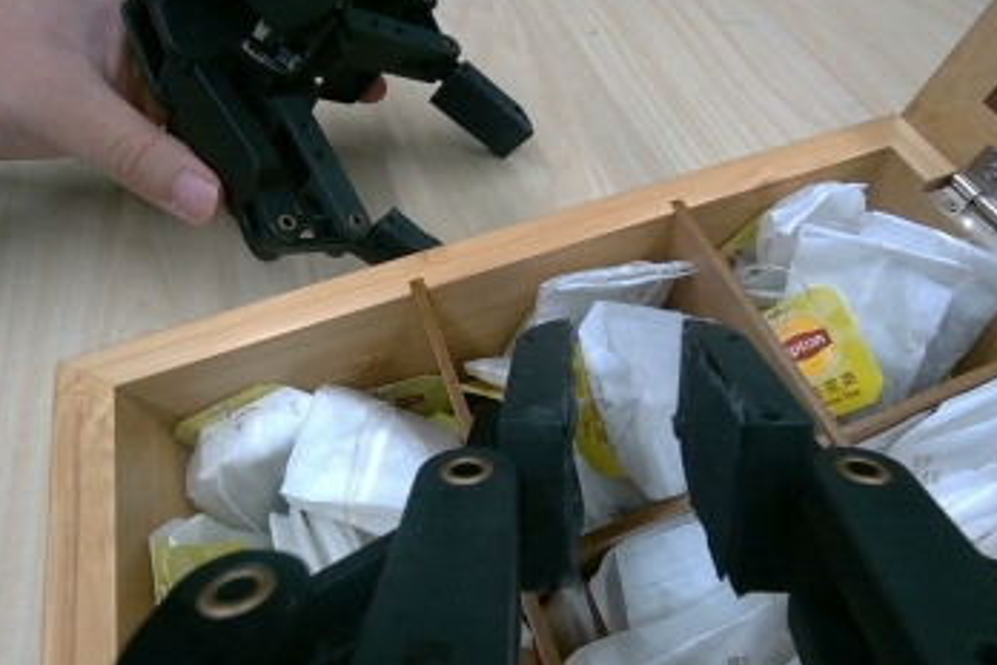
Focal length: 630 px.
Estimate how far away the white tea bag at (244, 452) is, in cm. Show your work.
Real span ≈ 3.0 cm
Edges: (224, 521), (260, 398)
Span in the image = √((260 - 224)² + (521 - 398)²) = 128 px
Depth = focal length · real span / span in the image = 630 · 3.0 / 128 = 14.8 cm
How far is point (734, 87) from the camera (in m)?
0.310
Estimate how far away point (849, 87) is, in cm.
31.1
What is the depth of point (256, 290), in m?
0.237
